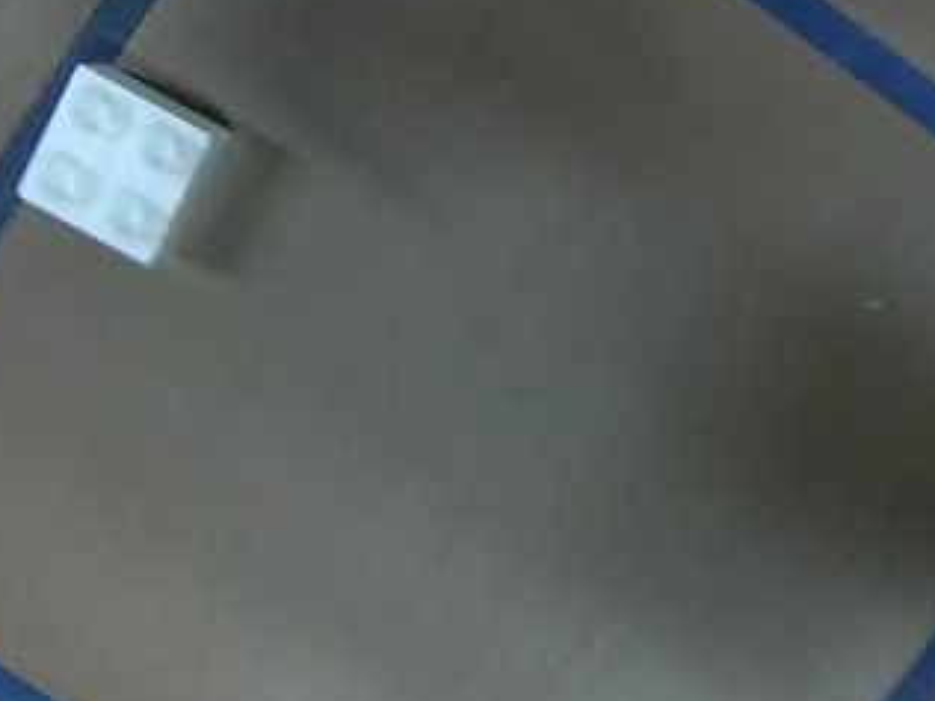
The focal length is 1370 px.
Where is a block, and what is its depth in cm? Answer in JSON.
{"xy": [119, 155], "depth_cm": 29.8}
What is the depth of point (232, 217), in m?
0.32
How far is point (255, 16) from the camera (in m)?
0.31
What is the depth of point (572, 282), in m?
0.32
